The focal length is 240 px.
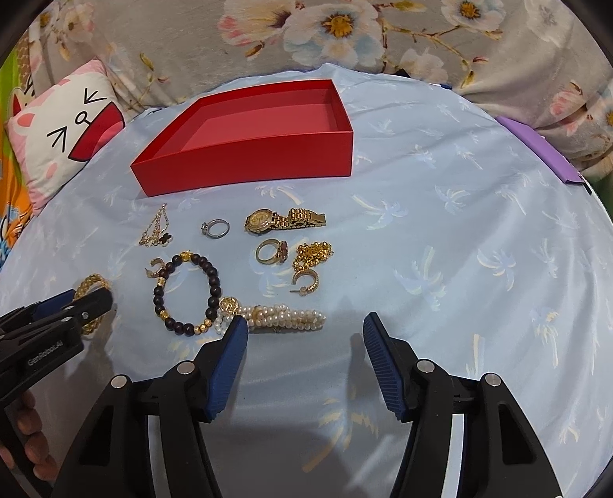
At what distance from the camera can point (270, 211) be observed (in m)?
0.195

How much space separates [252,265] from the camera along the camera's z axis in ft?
0.566

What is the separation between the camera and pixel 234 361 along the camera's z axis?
0.090m

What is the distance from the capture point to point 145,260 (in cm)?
18.2

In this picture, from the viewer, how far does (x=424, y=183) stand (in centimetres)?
22.3

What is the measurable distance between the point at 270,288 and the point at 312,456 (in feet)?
0.356

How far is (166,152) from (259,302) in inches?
10.52

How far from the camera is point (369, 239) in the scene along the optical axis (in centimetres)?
18.0

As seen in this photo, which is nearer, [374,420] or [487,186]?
[374,420]

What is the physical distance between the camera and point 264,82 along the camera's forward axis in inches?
17.89

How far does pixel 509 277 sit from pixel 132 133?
67.9 cm

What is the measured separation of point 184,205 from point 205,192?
0.085 ft

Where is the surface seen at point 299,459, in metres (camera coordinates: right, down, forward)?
(-0.004, 0.108, 0.090)

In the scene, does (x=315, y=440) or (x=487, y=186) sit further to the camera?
(x=487, y=186)

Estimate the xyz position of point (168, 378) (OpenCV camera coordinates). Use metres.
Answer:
(-0.046, 0.043, 0.063)

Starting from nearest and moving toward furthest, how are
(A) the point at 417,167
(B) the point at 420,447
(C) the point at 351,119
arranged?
(B) the point at 420,447, (A) the point at 417,167, (C) the point at 351,119

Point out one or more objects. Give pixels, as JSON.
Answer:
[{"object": "pearl bracelet", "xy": [281, 317]}]

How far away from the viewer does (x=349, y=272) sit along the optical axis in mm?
163
